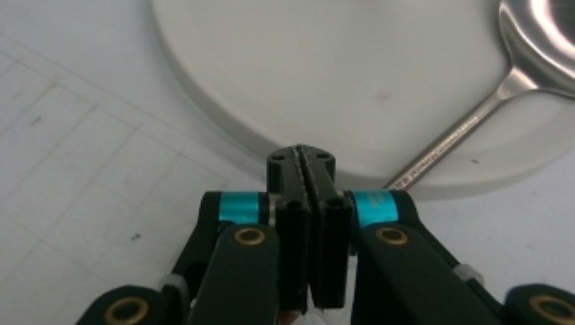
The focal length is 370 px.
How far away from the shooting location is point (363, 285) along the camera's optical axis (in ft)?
0.231

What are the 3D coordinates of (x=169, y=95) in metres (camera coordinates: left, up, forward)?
(0.046, 0.026, 0.139)

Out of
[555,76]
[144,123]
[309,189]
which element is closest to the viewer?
[309,189]

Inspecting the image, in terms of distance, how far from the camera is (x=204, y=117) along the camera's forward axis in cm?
13.7

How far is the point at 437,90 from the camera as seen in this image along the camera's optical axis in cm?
14.4

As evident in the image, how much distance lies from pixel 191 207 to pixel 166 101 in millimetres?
44

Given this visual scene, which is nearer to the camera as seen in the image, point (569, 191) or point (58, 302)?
point (58, 302)

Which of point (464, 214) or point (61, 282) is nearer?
point (61, 282)

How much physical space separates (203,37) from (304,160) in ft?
0.246

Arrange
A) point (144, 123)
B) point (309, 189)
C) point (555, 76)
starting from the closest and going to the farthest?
point (309, 189), point (144, 123), point (555, 76)

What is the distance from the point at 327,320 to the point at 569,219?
0.097 metres

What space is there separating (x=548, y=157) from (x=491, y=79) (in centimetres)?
3.6

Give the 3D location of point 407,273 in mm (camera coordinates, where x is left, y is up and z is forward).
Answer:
(-19, -18, 61)

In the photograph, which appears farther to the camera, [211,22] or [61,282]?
[211,22]

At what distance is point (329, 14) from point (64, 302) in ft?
0.465

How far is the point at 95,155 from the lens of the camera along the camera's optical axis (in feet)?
0.405

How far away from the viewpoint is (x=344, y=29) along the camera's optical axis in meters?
0.151

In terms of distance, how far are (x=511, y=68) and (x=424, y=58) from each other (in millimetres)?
36

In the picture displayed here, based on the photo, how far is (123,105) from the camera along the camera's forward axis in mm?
134

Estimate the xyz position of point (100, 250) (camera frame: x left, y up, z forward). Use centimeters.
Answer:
(5.9, -2.8, 11.0)

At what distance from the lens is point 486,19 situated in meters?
0.165

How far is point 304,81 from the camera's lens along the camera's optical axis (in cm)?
13.7

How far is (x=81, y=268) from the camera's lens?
0.107 metres
